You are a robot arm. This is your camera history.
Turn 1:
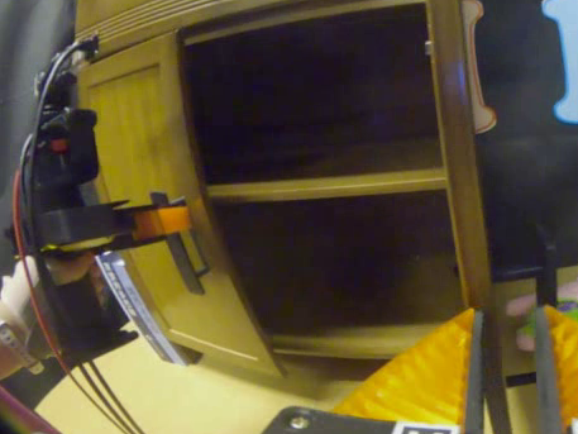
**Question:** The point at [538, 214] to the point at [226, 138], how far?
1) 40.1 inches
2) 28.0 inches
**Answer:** 2

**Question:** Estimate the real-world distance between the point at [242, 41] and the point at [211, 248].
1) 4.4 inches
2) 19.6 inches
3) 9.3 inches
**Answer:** 2

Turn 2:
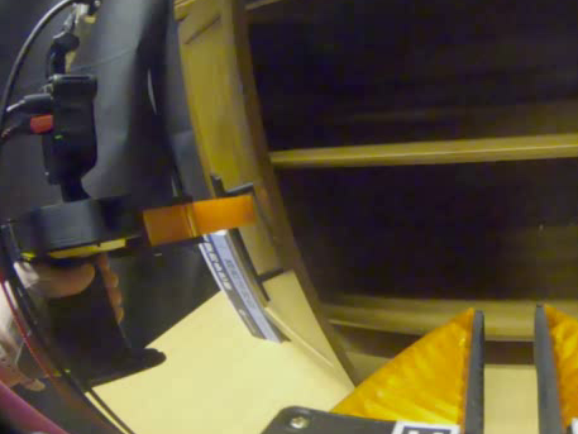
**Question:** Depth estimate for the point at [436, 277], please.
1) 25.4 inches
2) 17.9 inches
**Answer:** 1

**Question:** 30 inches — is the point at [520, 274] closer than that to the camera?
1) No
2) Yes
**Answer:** 2

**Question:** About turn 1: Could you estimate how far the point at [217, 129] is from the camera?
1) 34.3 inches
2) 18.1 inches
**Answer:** 1

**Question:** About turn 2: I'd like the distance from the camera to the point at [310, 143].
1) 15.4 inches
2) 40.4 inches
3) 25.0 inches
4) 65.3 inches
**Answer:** 3

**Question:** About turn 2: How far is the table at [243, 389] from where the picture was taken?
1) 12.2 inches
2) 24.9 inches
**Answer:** 2

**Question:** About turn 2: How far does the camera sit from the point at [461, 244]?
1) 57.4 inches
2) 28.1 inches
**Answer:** 2

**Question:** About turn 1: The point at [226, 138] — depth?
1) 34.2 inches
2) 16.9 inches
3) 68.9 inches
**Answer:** 1

